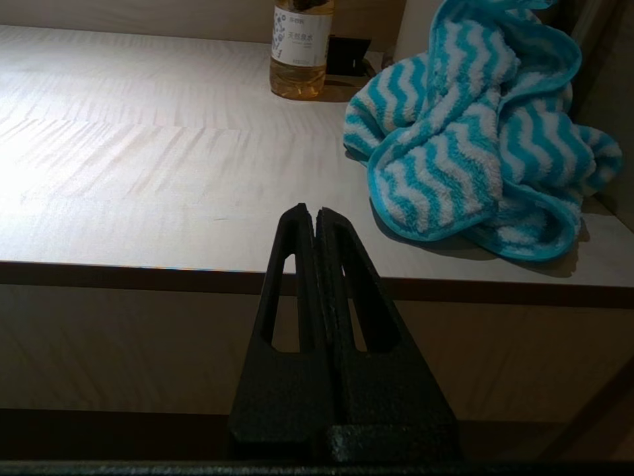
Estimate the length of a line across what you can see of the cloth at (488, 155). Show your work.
True size ~ 19.2 cm
Opposite edges: (430, 29), (538, 261)
Size in pixels = sqrt((538 - 430)**2 + (261 - 29)**2) = 256 px
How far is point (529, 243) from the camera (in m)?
0.305
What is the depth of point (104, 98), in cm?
46.7
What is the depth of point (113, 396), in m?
0.335
